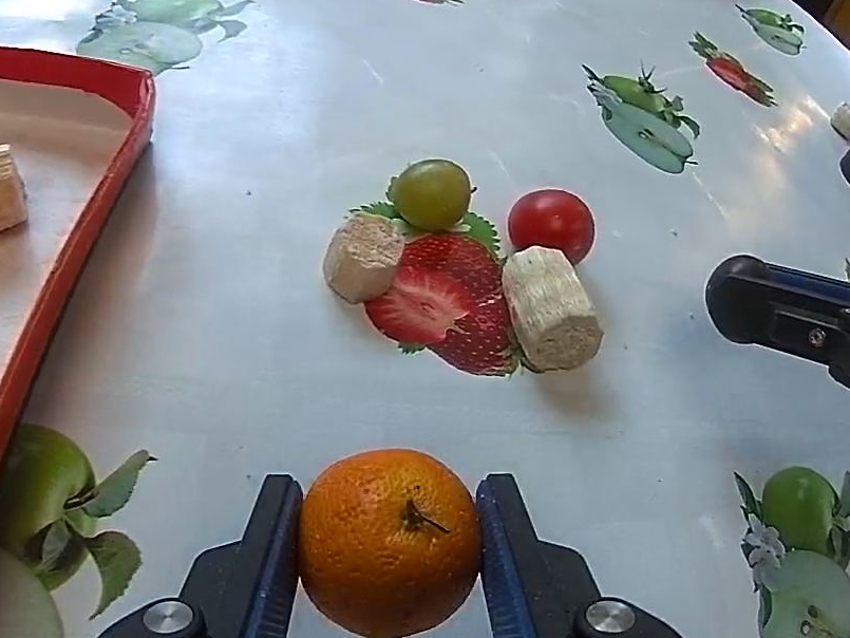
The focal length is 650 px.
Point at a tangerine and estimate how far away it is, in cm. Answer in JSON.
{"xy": [386, 545], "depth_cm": 10.1}
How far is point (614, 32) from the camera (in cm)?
40.3
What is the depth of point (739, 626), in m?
0.17
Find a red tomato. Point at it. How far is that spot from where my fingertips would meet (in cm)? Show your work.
Where the fingertips would meet: pixel (384, 495), depth ≈ 13.1 cm
Red tomato: pixel (545, 216), depth ≈ 22.4 cm
Ahead = object depth - fingertip depth = 22.4 - 13.1 = 9.3 cm
Right of the fingertips ≈ 5.7 cm
Down from the fingertips ≈ -7.4 cm
Distance = sqrt(ahead^2 + right^2 + down^2) = sqrt(9.3^2 + 5.7^2 + (-7.4)^2) = 13.2 cm
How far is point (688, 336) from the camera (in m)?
0.24
